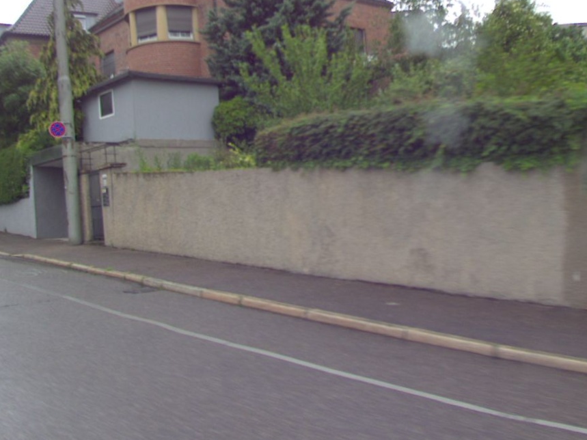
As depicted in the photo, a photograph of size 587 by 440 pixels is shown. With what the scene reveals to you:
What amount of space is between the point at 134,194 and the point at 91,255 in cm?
201

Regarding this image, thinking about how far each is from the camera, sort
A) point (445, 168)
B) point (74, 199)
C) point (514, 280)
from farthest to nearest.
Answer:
point (74, 199), point (445, 168), point (514, 280)

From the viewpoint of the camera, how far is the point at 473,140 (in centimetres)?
923

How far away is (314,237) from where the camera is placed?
11.4 metres

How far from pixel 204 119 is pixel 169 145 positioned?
1557 millimetres

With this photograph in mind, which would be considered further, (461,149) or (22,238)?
(22,238)

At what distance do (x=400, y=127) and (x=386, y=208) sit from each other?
1.21 meters

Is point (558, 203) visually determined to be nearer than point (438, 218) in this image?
Yes

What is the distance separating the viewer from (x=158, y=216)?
1535 cm

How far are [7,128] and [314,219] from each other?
56.3 ft

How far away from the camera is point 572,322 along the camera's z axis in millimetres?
8169

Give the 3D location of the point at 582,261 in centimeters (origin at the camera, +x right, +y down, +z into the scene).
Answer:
(358, 50, 840)

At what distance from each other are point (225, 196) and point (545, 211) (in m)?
6.53

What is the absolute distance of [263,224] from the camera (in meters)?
12.5

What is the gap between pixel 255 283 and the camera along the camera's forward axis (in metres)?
11.4

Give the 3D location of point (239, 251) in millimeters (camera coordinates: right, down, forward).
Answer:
(-1020, 571, 13019)

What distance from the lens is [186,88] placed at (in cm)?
2125

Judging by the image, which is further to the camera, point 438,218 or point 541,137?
point 438,218

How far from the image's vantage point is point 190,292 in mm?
10905

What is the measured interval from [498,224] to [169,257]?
8083mm

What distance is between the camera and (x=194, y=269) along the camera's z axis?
13463 mm

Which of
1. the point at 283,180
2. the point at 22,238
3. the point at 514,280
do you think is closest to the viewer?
the point at 514,280

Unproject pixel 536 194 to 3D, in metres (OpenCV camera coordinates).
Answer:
(3.14, -0.32, 8.75)
